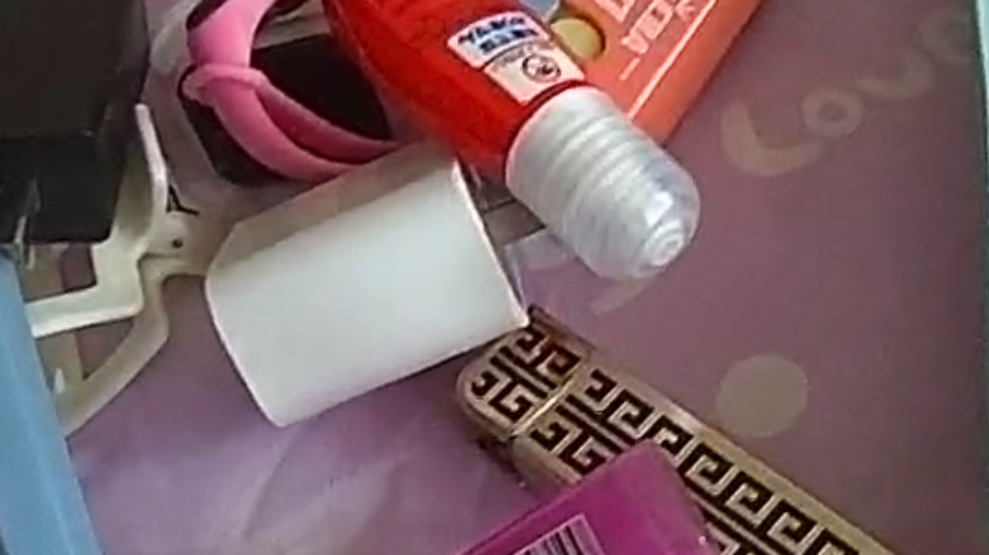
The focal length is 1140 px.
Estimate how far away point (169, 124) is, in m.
0.234
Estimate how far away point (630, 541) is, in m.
0.139
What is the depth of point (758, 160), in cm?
19.2
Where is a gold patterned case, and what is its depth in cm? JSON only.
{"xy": [541, 394], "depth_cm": 16.7}
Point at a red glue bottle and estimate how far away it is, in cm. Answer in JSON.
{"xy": [449, 45], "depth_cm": 16.1}
